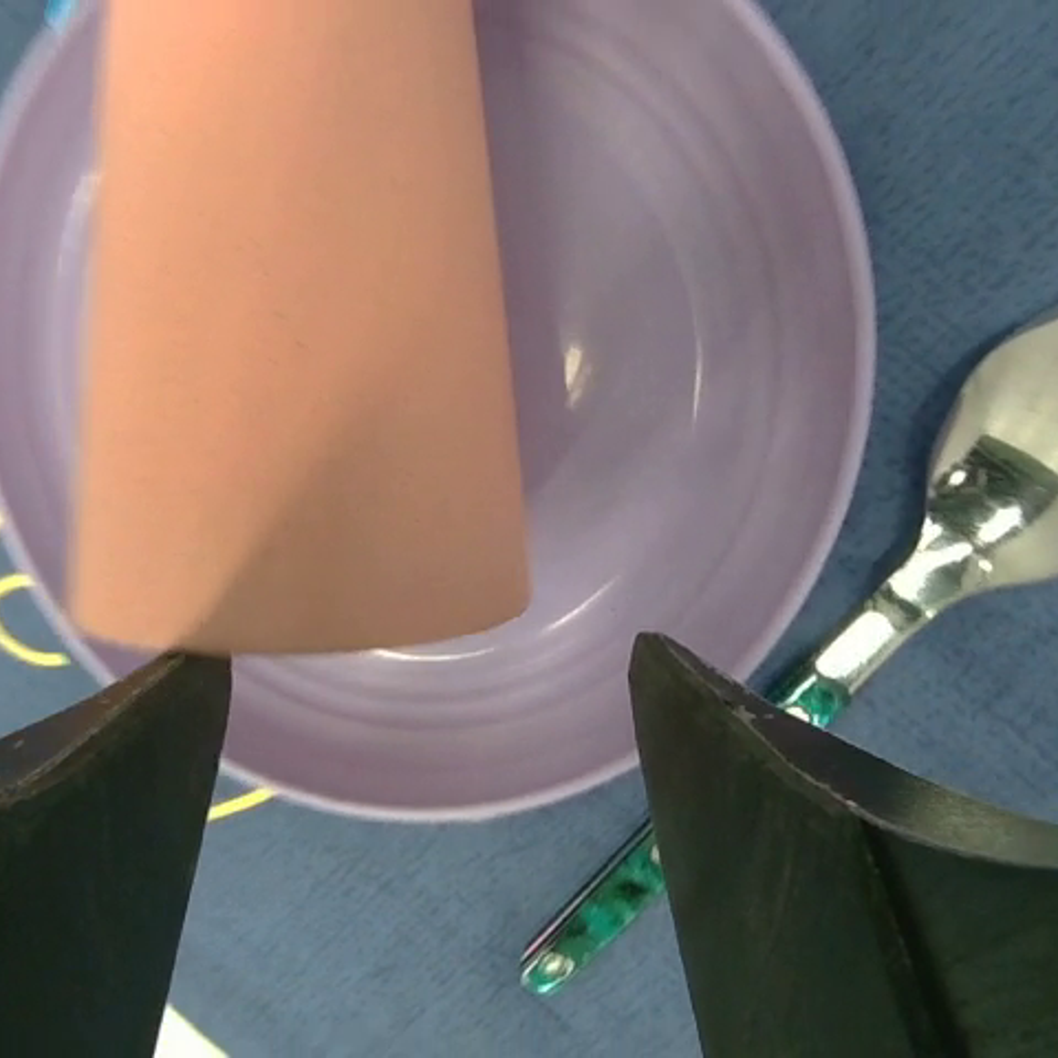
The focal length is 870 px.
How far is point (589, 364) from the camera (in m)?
0.19
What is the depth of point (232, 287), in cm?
13.1
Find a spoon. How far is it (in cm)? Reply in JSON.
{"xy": [1021, 474], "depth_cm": 17.0}
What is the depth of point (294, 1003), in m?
0.25
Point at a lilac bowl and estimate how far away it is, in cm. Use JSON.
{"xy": [715, 375], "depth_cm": 18.3}
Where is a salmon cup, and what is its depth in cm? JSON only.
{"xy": [296, 331], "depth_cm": 13.0}
